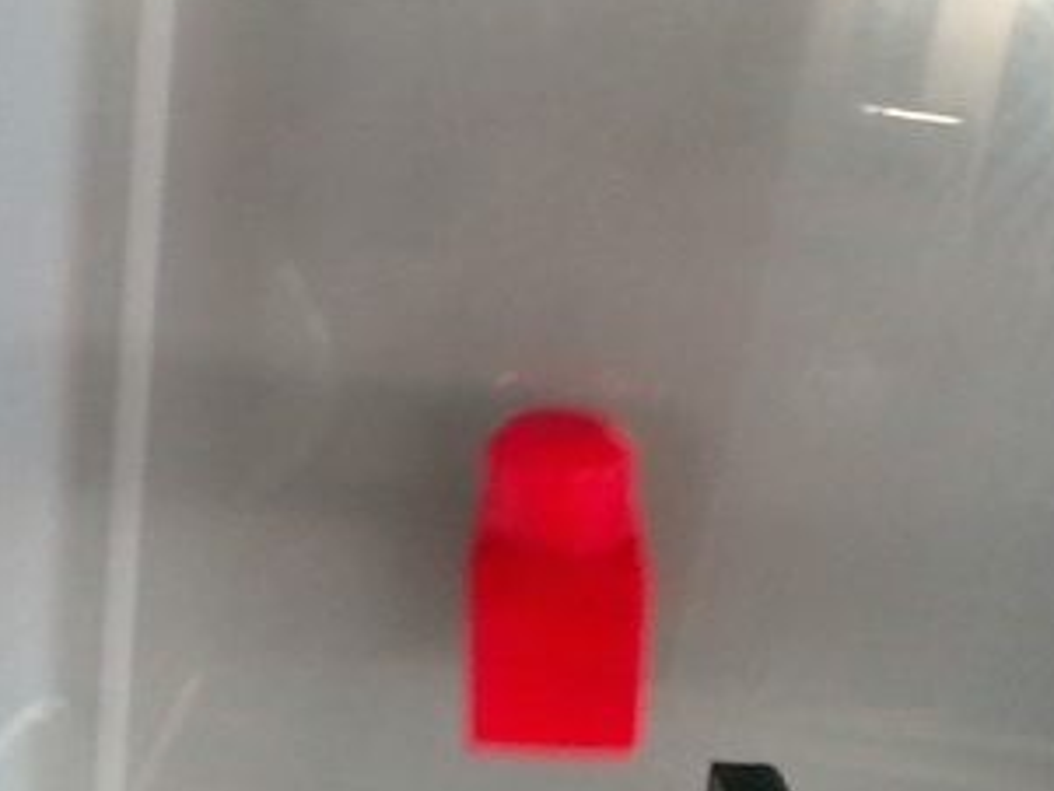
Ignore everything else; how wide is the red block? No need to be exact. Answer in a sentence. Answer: The red block has a width of 0.03 meters.
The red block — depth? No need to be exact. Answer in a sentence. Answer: The range from the camera to the red block is 0.23 meters.
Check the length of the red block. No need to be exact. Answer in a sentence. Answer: The longest side of the red block is approximately 0.06 meters.
